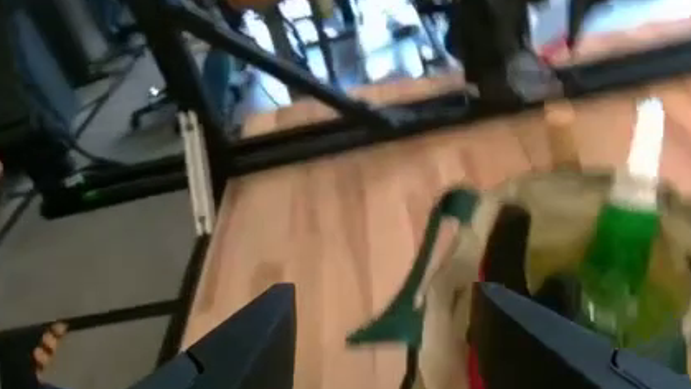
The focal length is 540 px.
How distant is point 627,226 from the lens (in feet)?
0.977

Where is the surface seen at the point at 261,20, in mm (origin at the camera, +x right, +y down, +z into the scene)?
(-259, -533, 1676)

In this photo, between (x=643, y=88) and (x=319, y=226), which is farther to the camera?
(x=643, y=88)

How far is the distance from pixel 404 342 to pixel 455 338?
3.0 cm

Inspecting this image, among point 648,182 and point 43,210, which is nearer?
point 648,182

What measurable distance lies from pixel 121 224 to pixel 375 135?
357mm

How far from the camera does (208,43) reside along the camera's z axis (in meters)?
0.629

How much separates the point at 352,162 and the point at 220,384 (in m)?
0.625

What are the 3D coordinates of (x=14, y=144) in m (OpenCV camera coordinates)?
(-0.424, -0.064, 0.685)

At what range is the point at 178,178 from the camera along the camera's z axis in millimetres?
740

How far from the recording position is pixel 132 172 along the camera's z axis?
78.2 cm

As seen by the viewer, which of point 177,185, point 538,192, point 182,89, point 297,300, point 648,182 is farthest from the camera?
point 177,185

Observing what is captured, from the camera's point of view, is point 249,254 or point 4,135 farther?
point 4,135

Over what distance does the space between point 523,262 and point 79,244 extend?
2.399 m

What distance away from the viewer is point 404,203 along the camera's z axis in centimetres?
59.4

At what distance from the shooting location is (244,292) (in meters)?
0.542

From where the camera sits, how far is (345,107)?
67.2 centimetres

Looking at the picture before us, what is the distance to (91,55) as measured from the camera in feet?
12.553

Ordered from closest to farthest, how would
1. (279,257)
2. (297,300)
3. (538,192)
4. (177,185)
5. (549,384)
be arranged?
(549,384), (538,192), (297,300), (279,257), (177,185)

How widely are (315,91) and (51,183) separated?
396mm

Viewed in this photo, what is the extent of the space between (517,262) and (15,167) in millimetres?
674

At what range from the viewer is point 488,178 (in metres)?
0.590

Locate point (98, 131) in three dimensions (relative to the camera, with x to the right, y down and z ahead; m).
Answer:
(-1.525, -0.390, 3.317)
